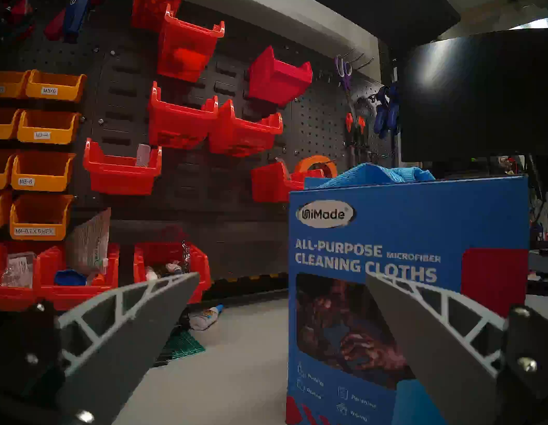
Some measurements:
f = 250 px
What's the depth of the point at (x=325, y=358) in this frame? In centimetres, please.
Somewhere near 20.3 cm.
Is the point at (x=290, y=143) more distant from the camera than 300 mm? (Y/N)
Y
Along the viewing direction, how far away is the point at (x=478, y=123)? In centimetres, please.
I'd estimate 58.1 cm.
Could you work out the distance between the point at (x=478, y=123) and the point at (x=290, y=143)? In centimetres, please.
50.7 cm
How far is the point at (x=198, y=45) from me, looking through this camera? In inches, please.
16.0 in or so.
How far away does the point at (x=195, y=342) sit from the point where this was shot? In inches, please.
16.0 in from the camera.
